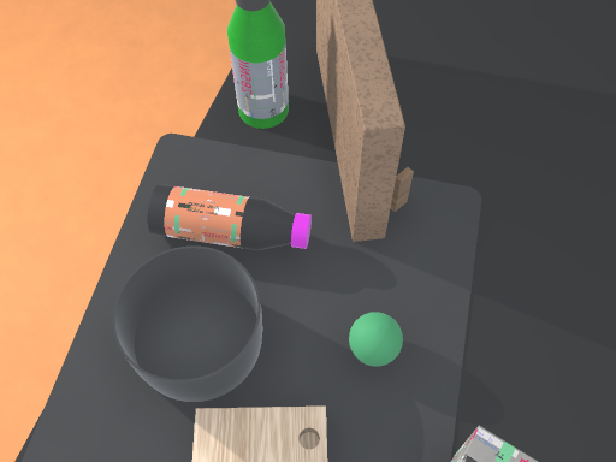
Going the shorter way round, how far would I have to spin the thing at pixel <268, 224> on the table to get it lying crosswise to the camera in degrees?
Approximately 10 degrees

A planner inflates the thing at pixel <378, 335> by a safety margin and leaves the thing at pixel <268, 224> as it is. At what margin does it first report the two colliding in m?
Approximately 0.079 m

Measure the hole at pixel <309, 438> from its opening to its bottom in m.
Approximately 0.013 m

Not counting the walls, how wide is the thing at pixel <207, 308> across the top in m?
Approximately 0.108 m

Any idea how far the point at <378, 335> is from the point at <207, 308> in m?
Approximately 0.148 m

